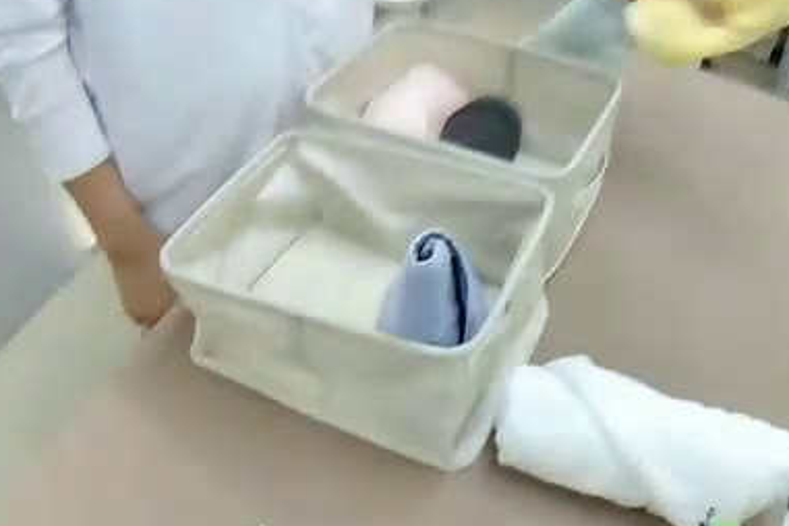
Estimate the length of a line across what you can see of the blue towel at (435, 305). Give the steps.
Actual size: about 6.8 cm
Edge pixels: (418, 342), (461, 255)
Size in the image = sqrt((461 - 418)^2 + (342 - 255)^2) = 97 px
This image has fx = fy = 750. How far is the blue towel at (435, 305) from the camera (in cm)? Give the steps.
Distance from the camera = focal length * actual size / size in the image = 750 * 6.8 / 97 = 52.6 cm
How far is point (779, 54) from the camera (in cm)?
301.0
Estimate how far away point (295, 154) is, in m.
0.706
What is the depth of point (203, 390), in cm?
63.7
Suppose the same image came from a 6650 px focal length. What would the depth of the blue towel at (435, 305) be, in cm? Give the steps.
Distance from the camera = focal length * actual size / size in the image = 6650 * 6.8 / 97 = 466.2 cm
